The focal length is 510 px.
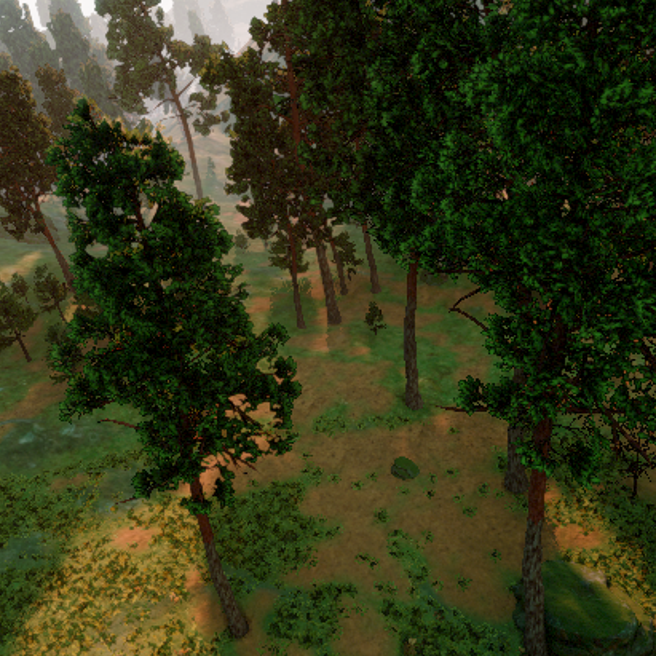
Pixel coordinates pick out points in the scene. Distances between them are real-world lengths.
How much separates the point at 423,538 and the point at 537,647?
7.40 meters

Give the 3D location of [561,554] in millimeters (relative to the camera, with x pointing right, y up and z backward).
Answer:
(12304, -11936, -29341)

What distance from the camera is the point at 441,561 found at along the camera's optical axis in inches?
1159

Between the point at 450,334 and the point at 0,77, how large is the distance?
51.9 metres

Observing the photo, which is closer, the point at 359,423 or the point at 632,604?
the point at 632,604

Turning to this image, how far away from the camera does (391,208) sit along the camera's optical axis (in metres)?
20.2

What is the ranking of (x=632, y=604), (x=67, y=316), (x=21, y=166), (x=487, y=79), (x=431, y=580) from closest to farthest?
1. (x=487, y=79)
2. (x=632, y=604)
3. (x=431, y=580)
4. (x=21, y=166)
5. (x=67, y=316)

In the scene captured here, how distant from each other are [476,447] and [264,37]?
3942 cm

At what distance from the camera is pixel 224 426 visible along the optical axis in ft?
60.2

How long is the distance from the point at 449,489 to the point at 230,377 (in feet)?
70.0

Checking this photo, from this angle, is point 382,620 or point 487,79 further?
point 382,620

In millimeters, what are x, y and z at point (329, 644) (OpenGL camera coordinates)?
(-49, -14763, -25468)

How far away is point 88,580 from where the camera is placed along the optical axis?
2732 cm

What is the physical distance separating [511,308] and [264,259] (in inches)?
2215

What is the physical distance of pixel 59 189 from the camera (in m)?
13.7

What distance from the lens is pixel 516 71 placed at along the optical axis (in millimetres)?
12886

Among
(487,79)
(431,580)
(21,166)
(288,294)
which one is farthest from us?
(288,294)

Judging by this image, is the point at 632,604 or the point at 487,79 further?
the point at 632,604

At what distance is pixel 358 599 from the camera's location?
27.2 m

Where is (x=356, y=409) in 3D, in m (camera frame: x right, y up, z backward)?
(2.05, -6.07, -40.07)

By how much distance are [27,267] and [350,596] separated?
56.3m

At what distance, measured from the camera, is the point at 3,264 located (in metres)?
61.7

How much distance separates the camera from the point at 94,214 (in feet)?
46.0
